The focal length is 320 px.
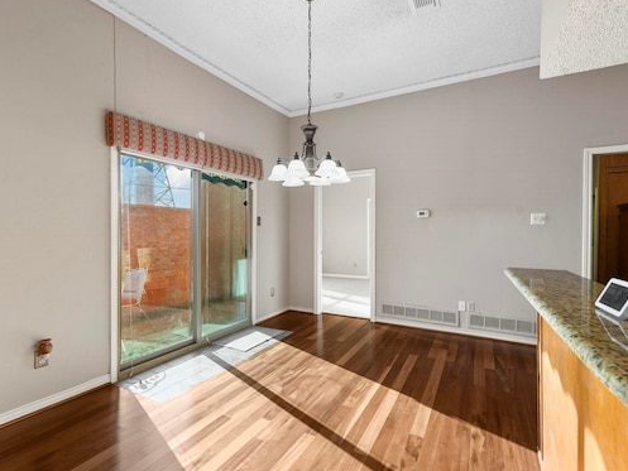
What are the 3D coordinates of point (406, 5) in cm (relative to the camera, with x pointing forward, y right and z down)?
(275, 77, -193)

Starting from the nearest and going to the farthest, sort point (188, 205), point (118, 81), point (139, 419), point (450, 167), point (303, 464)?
point (303, 464)
point (139, 419)
point (118, 81)
point (188, 205)
point (450, 167)

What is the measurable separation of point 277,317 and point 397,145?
2968 mm

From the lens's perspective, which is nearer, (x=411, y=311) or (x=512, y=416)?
(x=512, y=416)

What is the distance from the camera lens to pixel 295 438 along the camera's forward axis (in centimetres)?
204

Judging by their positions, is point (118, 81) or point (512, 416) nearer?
point (512, 416)

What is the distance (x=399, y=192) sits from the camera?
441 cm

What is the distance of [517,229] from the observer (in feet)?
12.5

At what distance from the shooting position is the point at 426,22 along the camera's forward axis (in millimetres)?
2969

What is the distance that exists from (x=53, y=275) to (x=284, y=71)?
3.13 meters

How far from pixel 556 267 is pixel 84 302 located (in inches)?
182

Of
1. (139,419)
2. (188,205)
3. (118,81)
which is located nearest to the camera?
(139,419)

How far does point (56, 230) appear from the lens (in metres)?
2.35

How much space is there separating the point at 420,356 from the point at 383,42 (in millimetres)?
3226

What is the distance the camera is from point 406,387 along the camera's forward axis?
273 centimetres

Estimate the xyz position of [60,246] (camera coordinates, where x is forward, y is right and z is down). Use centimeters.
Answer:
(237, -190, 8)

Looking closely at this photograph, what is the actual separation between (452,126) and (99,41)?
3.80 metres

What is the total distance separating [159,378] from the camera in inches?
111

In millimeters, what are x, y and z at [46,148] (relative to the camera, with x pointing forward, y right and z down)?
(2289, -1932, -628)

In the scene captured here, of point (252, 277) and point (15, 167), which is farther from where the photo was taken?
point (252, 277)

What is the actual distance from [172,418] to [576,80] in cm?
494

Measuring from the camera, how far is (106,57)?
2662 millimetres

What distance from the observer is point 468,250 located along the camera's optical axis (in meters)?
4.03
